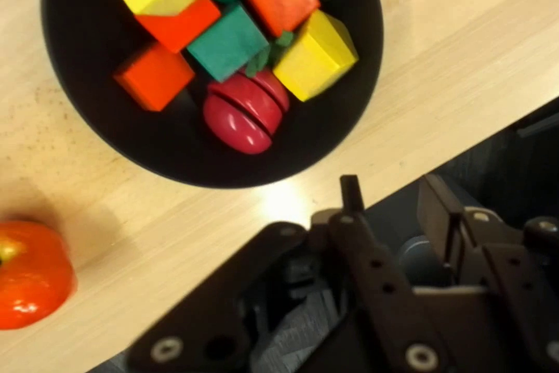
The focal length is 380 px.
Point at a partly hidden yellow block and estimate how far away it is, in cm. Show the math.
Pixel: (319, 57)
Endpoints: (287, 88), (344, 26)
Size in the image = √((344 − 287)² + (88 − 26)²) = 84 px
Real size ≈ 5.1 cm
Depth = focal length × real size / size in the image = 380 × 5.1 / 84 = 23.1 cm
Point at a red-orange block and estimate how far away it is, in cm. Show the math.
Pixel: (156, 75)
Endpoints: (133, 96), (177, 53)
Size in the image = √((177 − 133)² + (96 − 53)²) = 62 px
Real size ≈ 3.7 cm
Depth = focal length × real size / size in the image = 380 × 3.7 / 62 = 22.7 cm
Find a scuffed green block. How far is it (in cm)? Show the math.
Pixel: (227, 46)
Endpoints: (201, 64), (253, 22)
Size in the image = √((253 − 201)² + (64 − 22)²) = 67 px
Real size ≈ 3.9 cm
Depth = focal length × real size / size in the image = 380 × 3.9 / 67 = 22.1 cm
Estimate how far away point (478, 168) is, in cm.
158.2
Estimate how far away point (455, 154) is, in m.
0.39
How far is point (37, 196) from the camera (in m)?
0.29
